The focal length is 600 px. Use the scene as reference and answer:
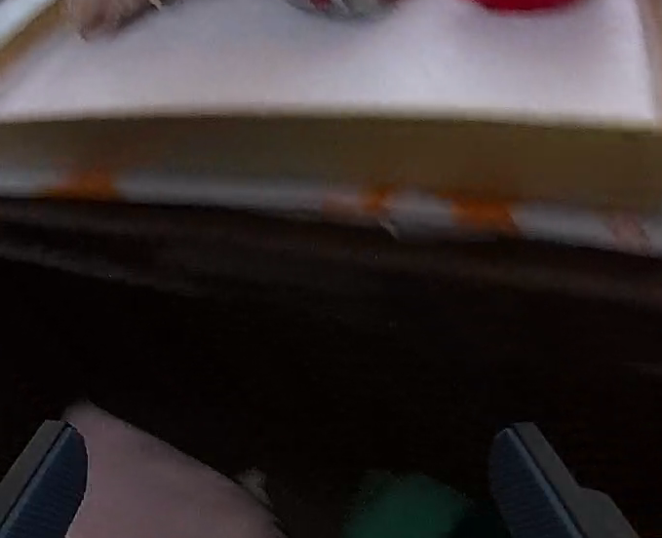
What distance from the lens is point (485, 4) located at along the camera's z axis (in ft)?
0.705

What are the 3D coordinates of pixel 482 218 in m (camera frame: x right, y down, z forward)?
(0.039, -0.013, 0.152)

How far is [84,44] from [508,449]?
30.1 cm

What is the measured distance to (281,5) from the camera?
259 mm

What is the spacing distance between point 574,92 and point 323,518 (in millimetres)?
202

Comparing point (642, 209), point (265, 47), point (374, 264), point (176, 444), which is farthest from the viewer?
point (176, 444)

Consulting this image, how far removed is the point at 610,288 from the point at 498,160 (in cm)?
4.5

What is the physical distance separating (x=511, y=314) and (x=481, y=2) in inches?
5.13

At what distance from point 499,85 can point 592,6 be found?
0.070 m

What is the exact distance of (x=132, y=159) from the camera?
193 mm

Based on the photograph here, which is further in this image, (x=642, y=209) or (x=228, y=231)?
(x=228, y=231)

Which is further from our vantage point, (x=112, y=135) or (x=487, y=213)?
(x=112, y=135)

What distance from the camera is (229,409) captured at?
11.75 inches

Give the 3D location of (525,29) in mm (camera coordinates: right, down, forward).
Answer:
(74, -89, 204)

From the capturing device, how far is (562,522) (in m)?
0.077

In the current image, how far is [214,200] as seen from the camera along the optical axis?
7.26 inches

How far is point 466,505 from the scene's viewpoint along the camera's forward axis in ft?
0.735

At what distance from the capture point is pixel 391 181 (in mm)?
161

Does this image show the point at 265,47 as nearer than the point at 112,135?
No

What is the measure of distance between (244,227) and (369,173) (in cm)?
4.7

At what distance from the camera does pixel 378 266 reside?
0.171 metres

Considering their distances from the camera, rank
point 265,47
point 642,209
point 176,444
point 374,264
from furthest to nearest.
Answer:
point 176,444 → point 265,47 → point 374,264 → point 642,209

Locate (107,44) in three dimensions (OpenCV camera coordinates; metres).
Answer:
(-0.116, -0.119, 0.284)
